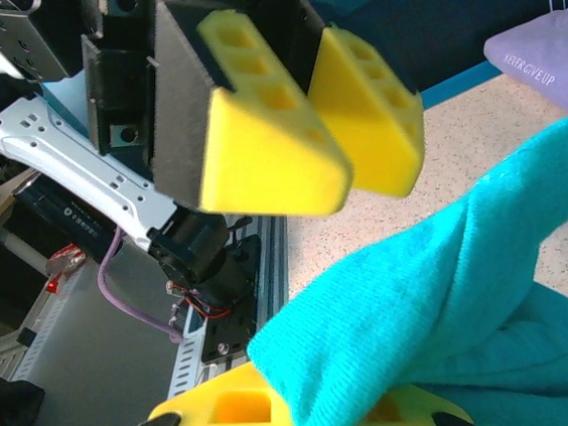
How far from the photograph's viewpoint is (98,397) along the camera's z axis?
1.748ft

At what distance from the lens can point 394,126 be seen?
0.387ft

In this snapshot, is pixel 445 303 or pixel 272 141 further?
pixel 272 141

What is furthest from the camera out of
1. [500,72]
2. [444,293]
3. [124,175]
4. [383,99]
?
[500,72]

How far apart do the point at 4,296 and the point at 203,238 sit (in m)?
2.434

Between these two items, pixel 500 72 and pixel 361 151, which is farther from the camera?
pixel 500 72

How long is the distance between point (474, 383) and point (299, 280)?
423 millimetres

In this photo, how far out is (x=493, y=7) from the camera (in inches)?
23.64

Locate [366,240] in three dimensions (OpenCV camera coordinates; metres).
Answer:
(0.101, 0.034, 0.483)

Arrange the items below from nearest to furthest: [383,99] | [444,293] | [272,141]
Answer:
[444,293] < [272,141] < [383,99]

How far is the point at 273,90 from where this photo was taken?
0.333 ft

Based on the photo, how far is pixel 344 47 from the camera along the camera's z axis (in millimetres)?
132

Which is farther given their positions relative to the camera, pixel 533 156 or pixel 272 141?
pixel 272 141

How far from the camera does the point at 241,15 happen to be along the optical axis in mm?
117

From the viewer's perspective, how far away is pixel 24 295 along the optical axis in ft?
7.488

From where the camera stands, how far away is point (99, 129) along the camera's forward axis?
0.141 m

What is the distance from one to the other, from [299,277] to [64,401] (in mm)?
388

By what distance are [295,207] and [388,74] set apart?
6.6 cm

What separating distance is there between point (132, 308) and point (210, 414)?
347mm

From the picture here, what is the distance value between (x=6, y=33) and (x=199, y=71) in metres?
0.186

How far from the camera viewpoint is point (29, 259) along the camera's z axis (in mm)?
2078

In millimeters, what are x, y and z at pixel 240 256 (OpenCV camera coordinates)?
(-63, 63, 571)

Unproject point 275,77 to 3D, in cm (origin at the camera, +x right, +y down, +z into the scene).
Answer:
(-0.2, -3.5, 10.4)
